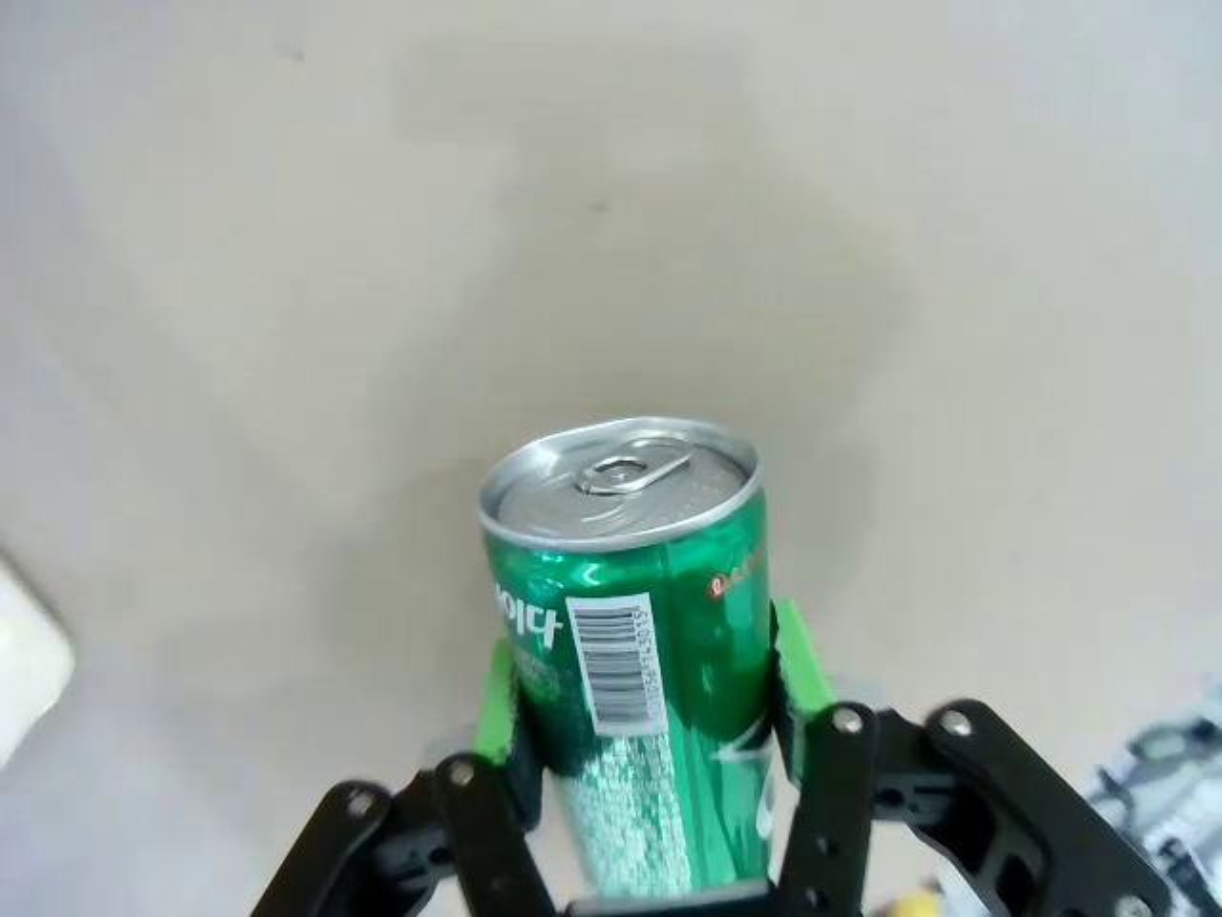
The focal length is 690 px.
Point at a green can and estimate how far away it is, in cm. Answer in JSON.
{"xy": [621, 524], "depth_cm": 10.9}
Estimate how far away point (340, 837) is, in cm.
9.1
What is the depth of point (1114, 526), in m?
0.206
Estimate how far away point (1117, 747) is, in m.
0.265
